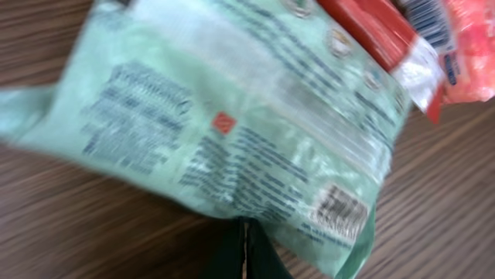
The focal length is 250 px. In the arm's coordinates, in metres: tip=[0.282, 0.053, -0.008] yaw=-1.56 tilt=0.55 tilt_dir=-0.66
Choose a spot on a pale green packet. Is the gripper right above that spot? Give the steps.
Pale green packet: pixel (226, 103)
Where the gripper would land: (240, 227)
Error right in the image ~ -0.010 m
Error up in the image ~ 0.047 m
Image right, in the arm's axes = (cos(yaw), sin(yaw)) = (cos(-1.56), sin(-1.56)) = (0.011, -1.000)
Image up, in the arm's axes = (-sin(yaw), cos(yaw)) = (1.000, 0.011)
Move = error right * image right + error up * image up = -0.010 * (0.011, -1.000) + 0.047 * (1.000, 0.011) = (0.047, 0.011) m
Target = tip + move = (0.282, 0.053) + (0.047, 0.011) = (0.329, 0.064) m
Length of the move = sqrt(0.047**2 + 0.011**2) = 0.048 m
Lined up (within 0.02 m)? 0.048 >= 0.02, so no
